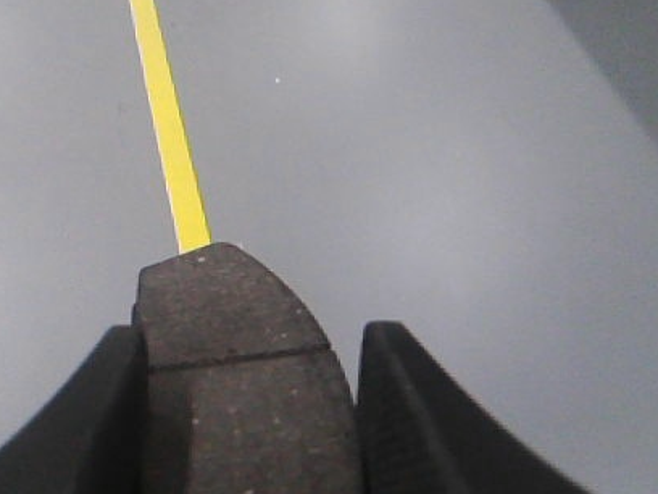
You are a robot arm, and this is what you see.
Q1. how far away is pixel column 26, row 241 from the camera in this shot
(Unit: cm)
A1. 130.5 cm

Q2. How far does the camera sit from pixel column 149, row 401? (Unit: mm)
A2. 117 mm

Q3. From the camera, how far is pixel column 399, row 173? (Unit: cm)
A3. 153.9 cm

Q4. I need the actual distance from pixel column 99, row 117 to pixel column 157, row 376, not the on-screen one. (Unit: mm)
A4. 1471 mm

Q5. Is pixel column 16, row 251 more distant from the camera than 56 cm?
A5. Yes

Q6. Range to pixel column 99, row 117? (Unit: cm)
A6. 150.4 cm

